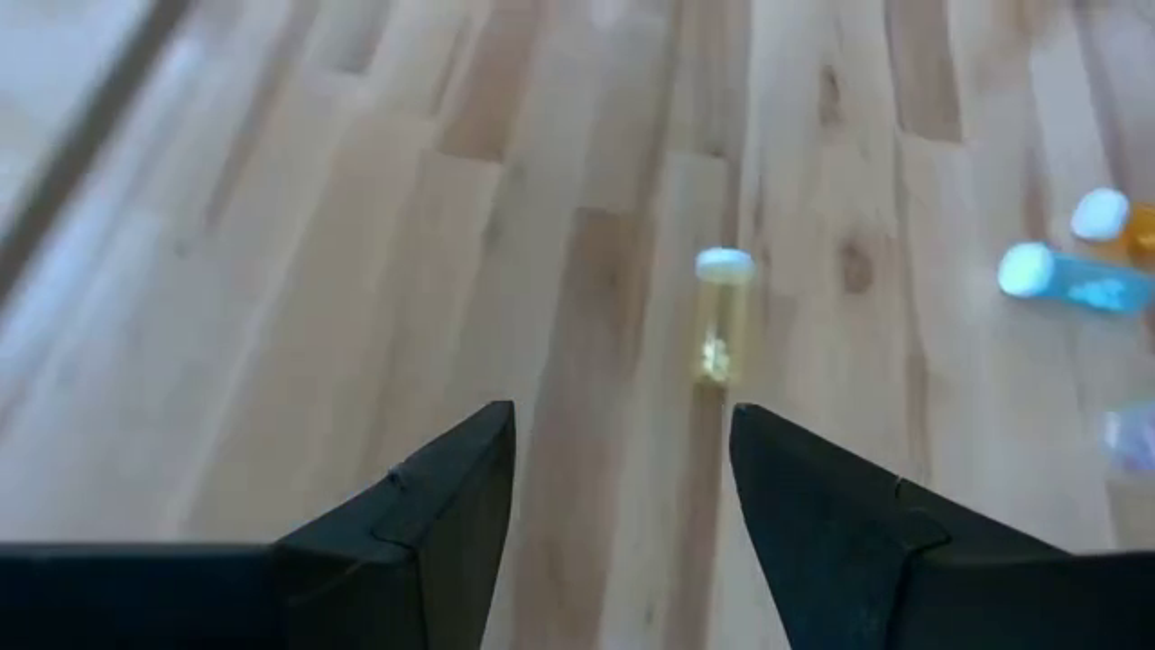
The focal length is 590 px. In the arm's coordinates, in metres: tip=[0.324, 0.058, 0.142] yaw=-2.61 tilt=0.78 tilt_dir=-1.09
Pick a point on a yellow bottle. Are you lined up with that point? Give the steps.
Yellow bottle: at (724, 268)
Where the gripper would land if lowered straight down: (588, 524)
Gap right in the image ≈ 0.064 m
Gap up in the image ≈ 0.115 m
Image right, in the arm's axes = (cos(yaw), sin(yaw)) = (cos(-2.61), sin(-2.61)) = (-0.862, -0.507)
Image up, in the arm's axes = (-sin(yaw), cos(yaw)) = (0.507, -0.862)
Move = gap right · image right + gap up · image up = 0.064 · (-0.862, -0.507) + 0.115 · (0.507, -0.862) = (0.003, -0.132) m
Goal = tip + move = (0.324, 0.058) + (0.003, -0.132) = (0.327, -0.074) m
Length of the move = √(0.003² + (-0.132)²) = 0.132 m
Lined up (within 0.02 m)? 0.132 ≥ 0.02, so no
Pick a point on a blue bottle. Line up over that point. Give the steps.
Blue bottle: at (1040, 273)
Where the gripper would land if lowered straight down: (588, 524)
Gap right in the image ≈ 0.226 m
Gap up in the image ≈ 0.118 m
Image right, in the arm's axes = (cos(yaw), sin(yaw)) = (cos(-2.61), sin(-2.61)) = (-0.862, -0.507)
Image up, in the arm's axes = (-sin(yaw), cos(yaw)) = (0.507, -0.862)
Move = gap right · image right + gap up · image up = 0.226 · (-0.862, -0.507) + 0.118 · (0.507, -0.862) = (-0.135, -0.216) m
Goal = tip + move = (0.324, 0.058) + (-0.135, -0.216) = (0.189, -0.158) m
Length of the move = √((-0.135)² + (-0.216)²) = 0.255 m
Lined up to begin with (within 0.02 m)? 0.255 ≥ 0.02, so no
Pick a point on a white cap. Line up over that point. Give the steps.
White cap: at (1105, 206)
Where the gripper would land if lowered straight down: (588, 524)
Gap right in the image ≈ 0.276 m
Gap up in the image ≈ 0.159 m
Image right, in the arm's axes = (cos(yaw), sin(yaw)) = (cos(-2.61), sin(-2.61)) = (-0.862, -0.507)
Image up, in the arm's axes = (-sin(yaw), cos(yaw)) = (0.507, -0.862)
Move = gap right · image right + gap up · image up = 0.276 · (-0.862, -0.507) + 0.159 · (0.507, -0.862) = (-0.157, -0.277) m
Goal = tip + move = (0.324, 0.058) + (-0.157, -0.277) = (0.167, -0.219) m
Length of the move = √((-0.157)² + (-0.277)²) = 0.318 m
Lined up to begin with (within 0.02 m)? 0.318 ≥ 0.02, so no
